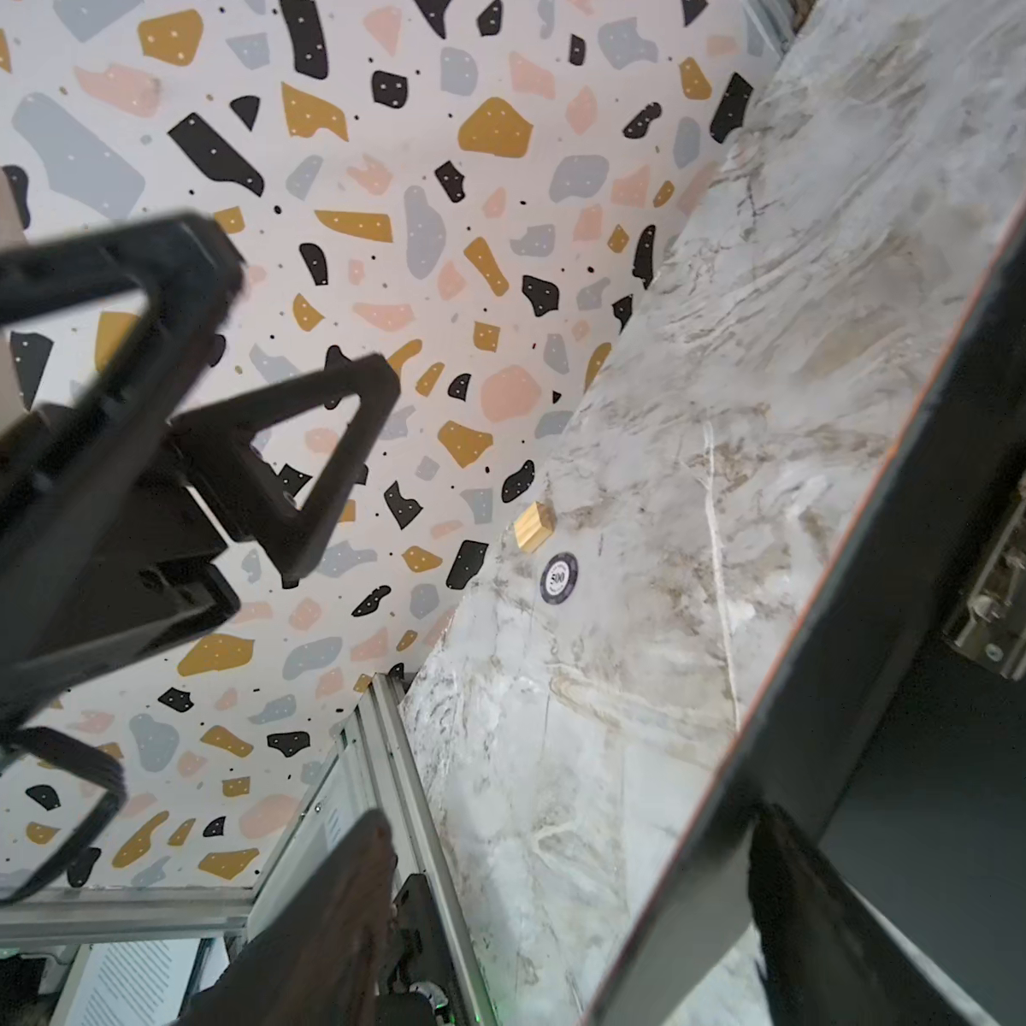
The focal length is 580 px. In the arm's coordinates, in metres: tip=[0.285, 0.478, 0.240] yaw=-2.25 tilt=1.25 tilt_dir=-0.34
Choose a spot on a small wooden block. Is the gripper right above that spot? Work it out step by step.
Small wooden block: at (535, 525)
Spot straight below the gripper: (959, 903)
Error right in the picture ~ -0.223 m
Error up in the picture ~ 0.266 m
Picture right, in the arm's axes = (cos(yaw), sin(yaw)) = (cos(-2.25), sin(-2.25)) = (-0.628, -0.778)
Picture up, in the arm's axes = (-sin(yaw), cos(yaw)) = (0.778, -0.628)
Move = error right * picture right + error up * picture up = -0.223 * (-0.628, -0.778) + 0.266 * (0.778, -0.628) = (0.347, 0.006) m
Target = tip + move = (0.285, 0.478) + (0.347, 0.006) = (0.632, 0.484) m
Length of the move = sqrt(0.347**2 + 0.006**2) = 0.347 m
Lined up (within 0.02 m)? 0.347 >= 0.02, so no
